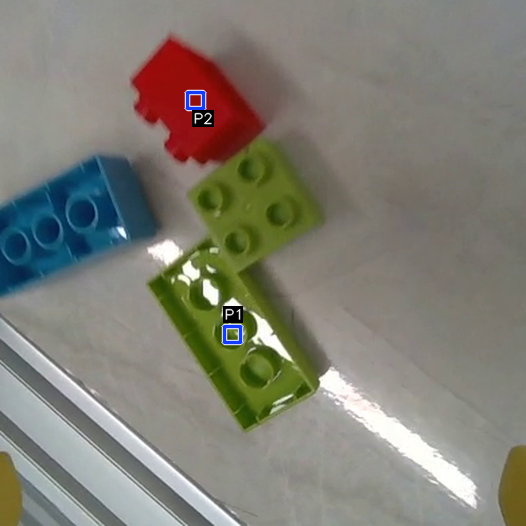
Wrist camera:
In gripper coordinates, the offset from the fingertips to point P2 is 18 mm to the left, 51 mm up and 94 mm forward.
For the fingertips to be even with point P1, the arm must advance 90 mm.
